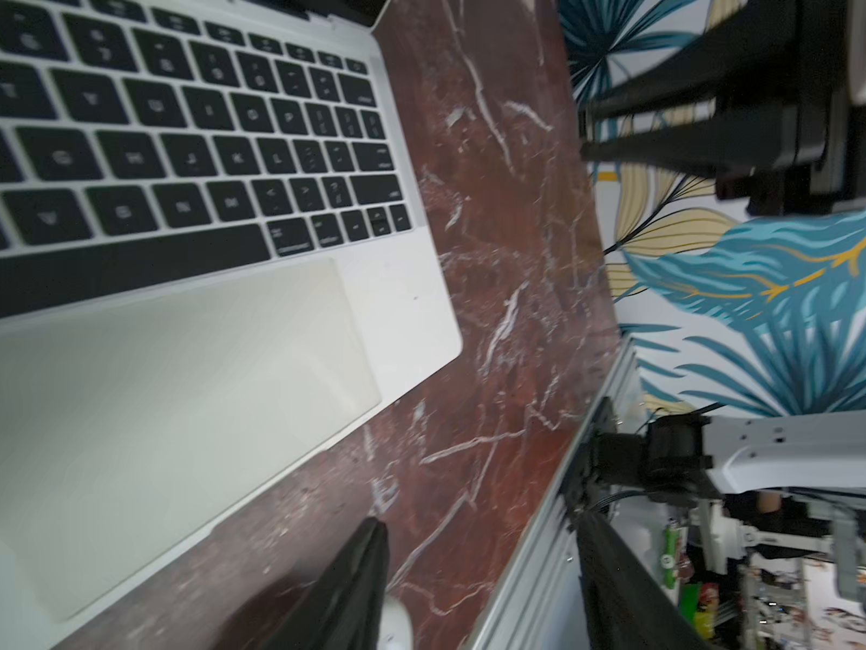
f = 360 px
Q: Along the gripper's pointing direction, how far is the fingertip plane from the laptop, in m? Tell me briefly.
A: Still 0.080 m.
Q: Is the gripper more to the left than the laptop is?
A: no
